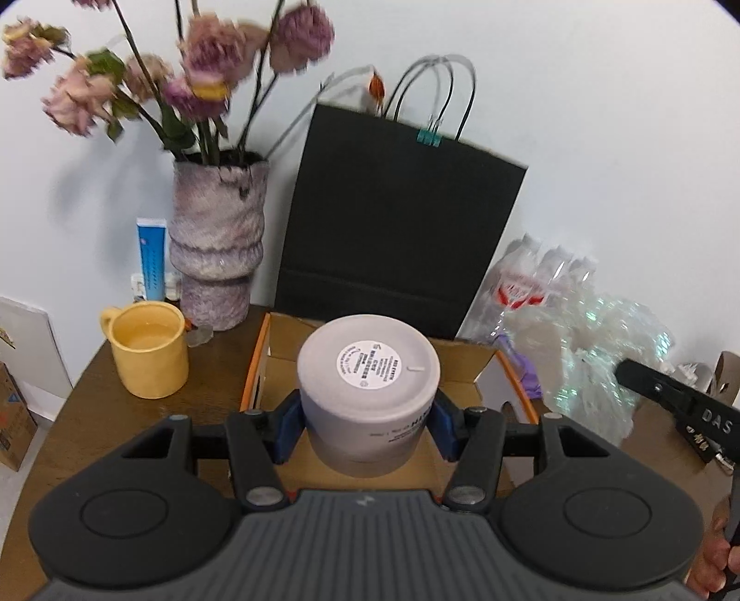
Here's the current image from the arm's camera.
Let me know the depth of the blue tube at 151,259.
A: 197 centimetres
B: 41 centimetres
C: 117 centimetres
D: 70 centimetres
=> B
Find the depth of the yellow mug at 148,356.
A: 15 centimetres
B: 31 centimetres
=> B
the camera and the black paper bag at 398,231 less than 80 centimetres apart?
A: No
B: Yes
=> B
So how far away from us is the point at 127,236 in this picture?
A: 69 centimetres
B: 49 centimetres
=> B
Of the open cardboard box at 257,370 and the pale pink round canister at 368,393, which one is farther from the camera?
A: the pale pink round canister
B: the open cardboard box
=> B
Please report the distance between the lens and the point at 187,255.
A: 76 centimetres
B: 39 centimetres
=> B
Tell me which of the point at 376,440 and the point at 277,56 sits nearer to the lens.
A: the point at 277,56
B: the point at 376,440
=> B
What's the range from the camera to the point at 367,37?
A: 19 centimetres
B: 10 centimetres
C: 36 centimetres
=> C
